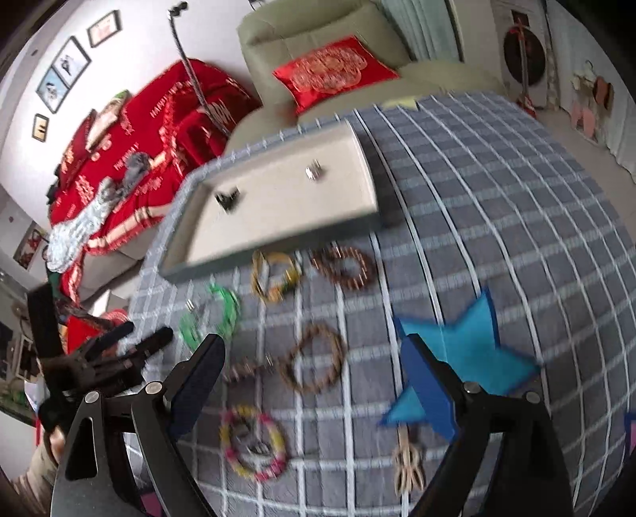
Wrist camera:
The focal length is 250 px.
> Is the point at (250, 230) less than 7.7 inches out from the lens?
No.
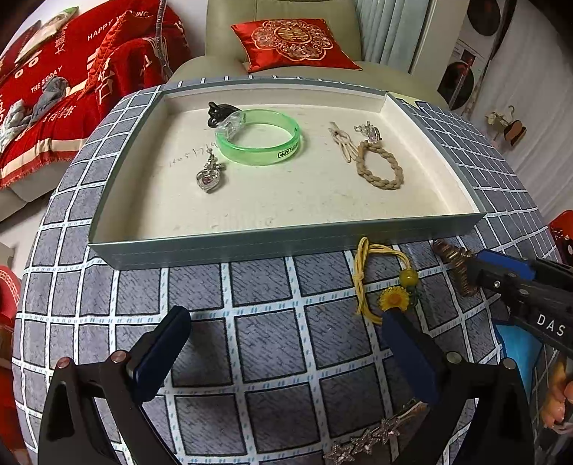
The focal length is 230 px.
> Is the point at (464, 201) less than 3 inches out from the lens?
No.
